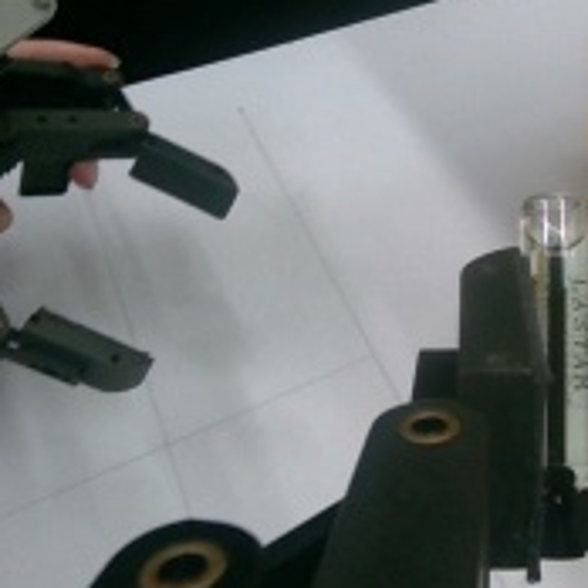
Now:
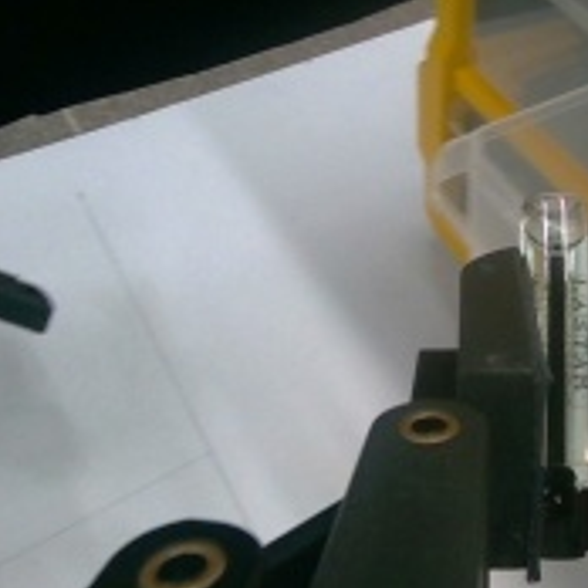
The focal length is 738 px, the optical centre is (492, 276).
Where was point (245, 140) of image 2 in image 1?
[400, 65]
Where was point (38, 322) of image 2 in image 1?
[220, 207]
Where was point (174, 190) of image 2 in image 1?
[332, 109]
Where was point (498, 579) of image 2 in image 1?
out of view
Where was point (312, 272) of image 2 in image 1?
[470, 191]
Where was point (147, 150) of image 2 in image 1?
[305, 71]
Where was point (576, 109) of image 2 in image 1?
out of view
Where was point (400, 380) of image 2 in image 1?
hidden
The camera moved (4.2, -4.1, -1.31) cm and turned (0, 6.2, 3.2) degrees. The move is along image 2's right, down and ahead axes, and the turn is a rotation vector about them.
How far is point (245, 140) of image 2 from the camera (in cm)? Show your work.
Match in image 1: (400, 65)
Lens distortion: small
With the camera's turn undone = (400, 65) rotated by (0, -6.2, -3.2) degrees = (306, 68)
Shift in y = 68 - 140 = -72 px
Pixels from centre = 68 - 276 = -208 px
Depth = (focal length * move down - pixels from centre * move ahead) / shift = (738 * (-4.1) - (-208) * (-1.31)) / (-72) = (-3025.8 - 272.48) / (-72) = -3298.28 / (-72) = 45.8 cm
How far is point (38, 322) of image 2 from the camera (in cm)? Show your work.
Match in image 1: (220, 207)
Lens distortion: small
With the camera's turn undone = (220, 207) rotated by (0, -6.2, -3.2) degrees = (121, 222)
Shift in y = 222 - 322 = -100 px
Pixels from centre = 222 - 276 = -54 px
Depth = (focal length * move down - pixels from centre * move ahead) / shift = (738 * (-4.1) - (-54) * (-1.31)) / (-100) = (-3025.8 - 70.74) / (-100) = -3096.54 / (-100) = 31.0 cm
